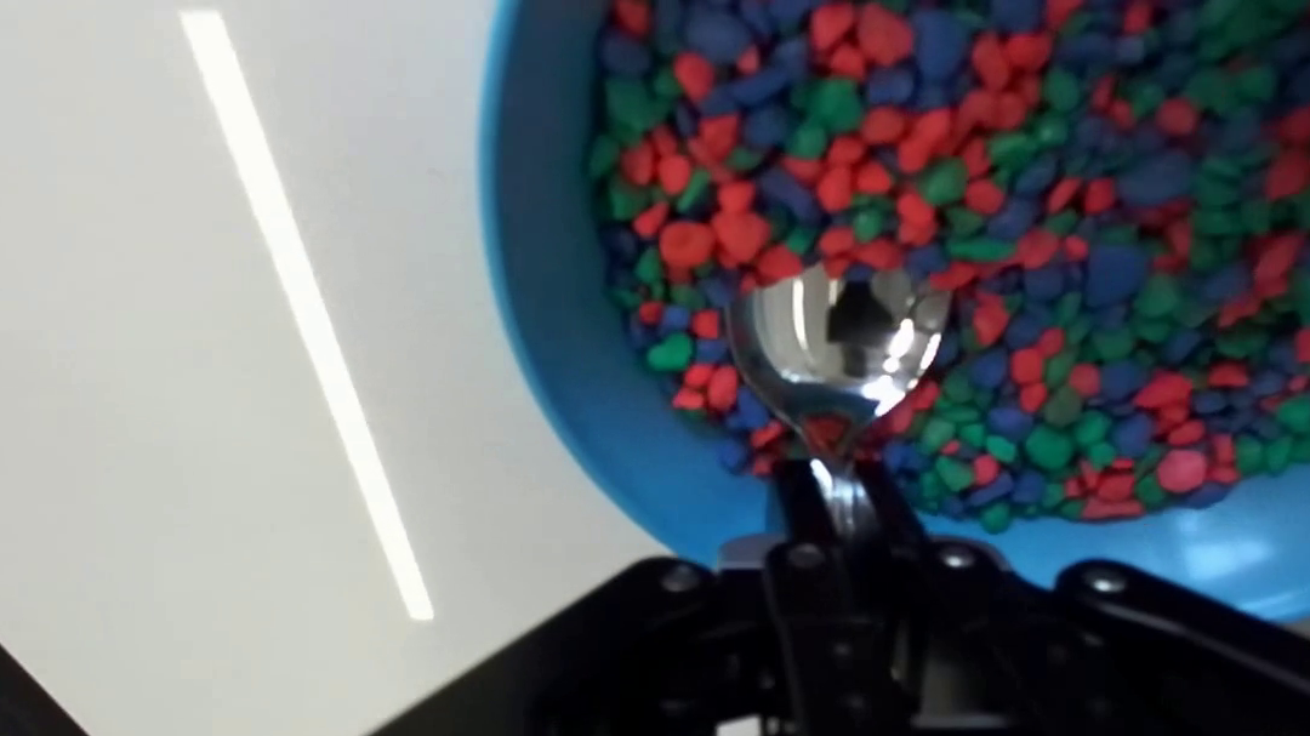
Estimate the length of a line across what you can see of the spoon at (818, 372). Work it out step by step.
Real size: about 3.4 cm
Edges: (727, 328), (891, 409)
Size in the image = sqrt((891 - 727)^2 + (409 - 328)^2) = 183 px
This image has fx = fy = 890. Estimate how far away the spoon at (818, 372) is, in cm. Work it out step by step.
Distance from the camera = focal length * real size / size in the image = 890 * 3.4 / 183 = 16.5 cm
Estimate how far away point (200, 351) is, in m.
0.232
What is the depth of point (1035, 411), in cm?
16.7
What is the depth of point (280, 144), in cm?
18.9
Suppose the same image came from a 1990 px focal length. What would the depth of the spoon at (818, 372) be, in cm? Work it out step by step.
Distance from the camera = focal length * real size / size in the image = 1990 * 3.4 / 183 = 37.0 cm
